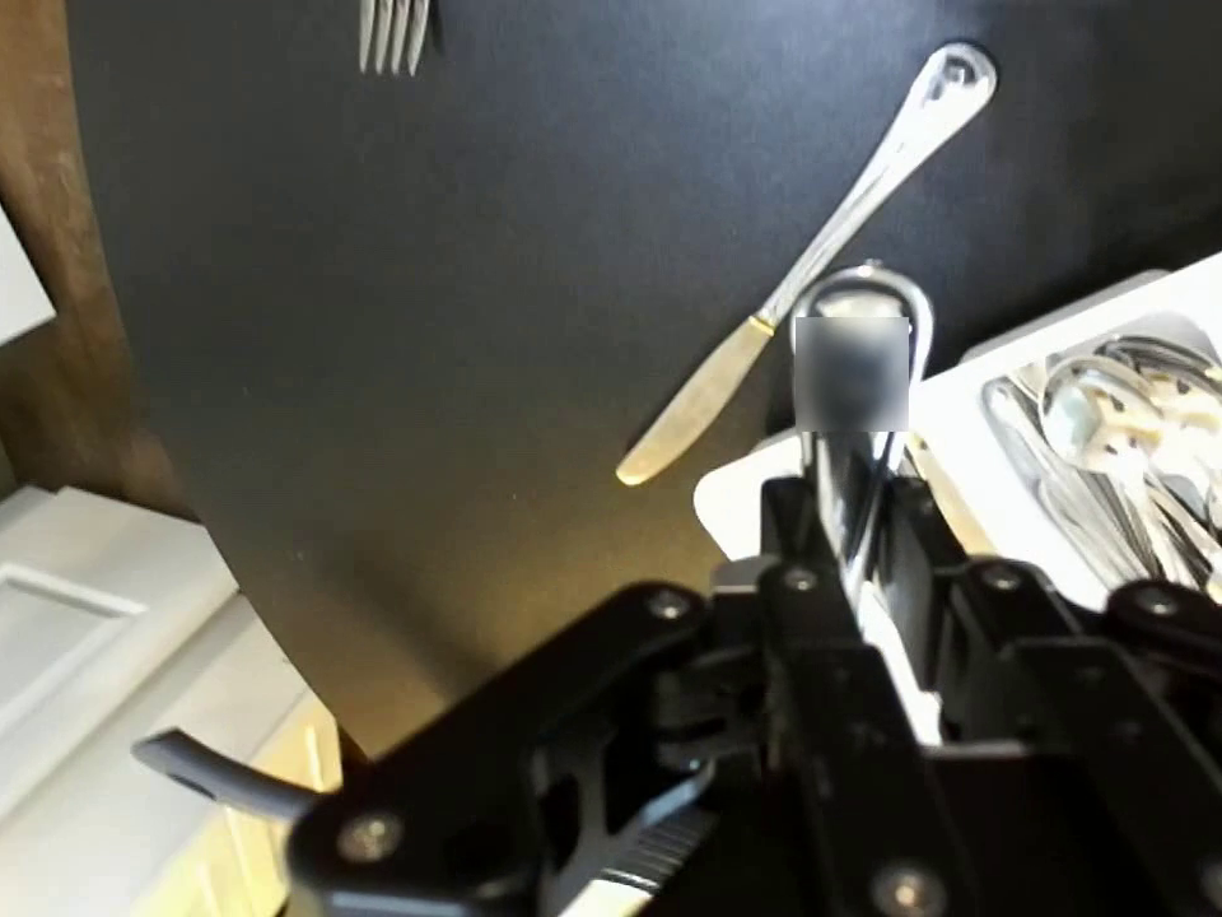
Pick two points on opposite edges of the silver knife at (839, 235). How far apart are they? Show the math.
Real span ≈ 20.9 cm
Edges: (657, 473), (980, 51)
Span in the image = √((980 - 657)² + (473 - 51)²) = 531 px
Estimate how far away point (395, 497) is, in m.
0.48
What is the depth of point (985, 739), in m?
0.11
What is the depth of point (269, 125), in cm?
37.5
